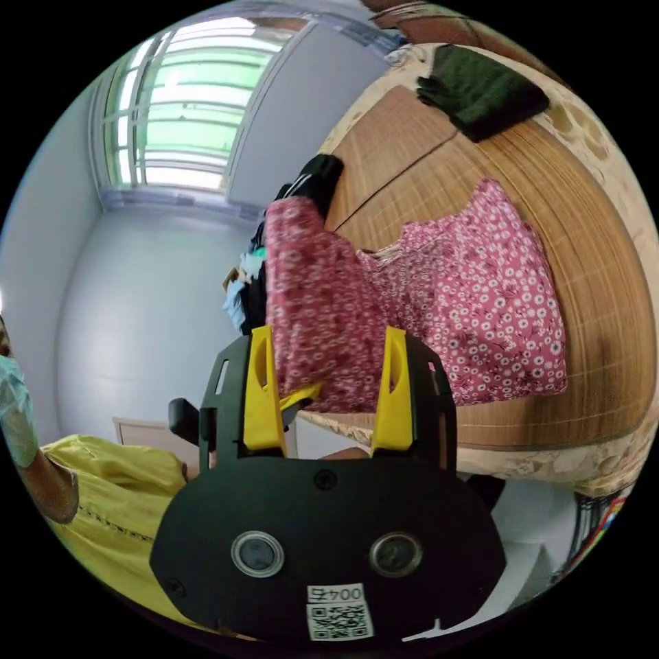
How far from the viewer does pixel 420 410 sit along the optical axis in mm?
69

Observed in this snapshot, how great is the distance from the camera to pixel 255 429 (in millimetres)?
63

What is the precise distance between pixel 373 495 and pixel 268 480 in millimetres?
30

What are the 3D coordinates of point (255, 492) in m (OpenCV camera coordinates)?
(-0.021, 0.044, 0.040)

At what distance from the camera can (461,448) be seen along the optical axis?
8.52 inches

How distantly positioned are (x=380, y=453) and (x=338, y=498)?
0.084 feet

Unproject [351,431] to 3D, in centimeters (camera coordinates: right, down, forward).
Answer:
(4.7, 22.9, 42.3)

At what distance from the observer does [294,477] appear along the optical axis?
45 mm

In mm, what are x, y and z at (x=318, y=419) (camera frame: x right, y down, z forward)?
(-37, 255, 552)

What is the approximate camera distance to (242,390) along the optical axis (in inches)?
2.96

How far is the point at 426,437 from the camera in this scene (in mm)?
61

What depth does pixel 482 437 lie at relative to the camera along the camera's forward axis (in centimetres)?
19.4

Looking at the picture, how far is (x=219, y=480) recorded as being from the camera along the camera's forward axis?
0.042 m

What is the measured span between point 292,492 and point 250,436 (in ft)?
0.091

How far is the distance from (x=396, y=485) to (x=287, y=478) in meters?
0.031

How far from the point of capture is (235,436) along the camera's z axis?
6.0 centimetres
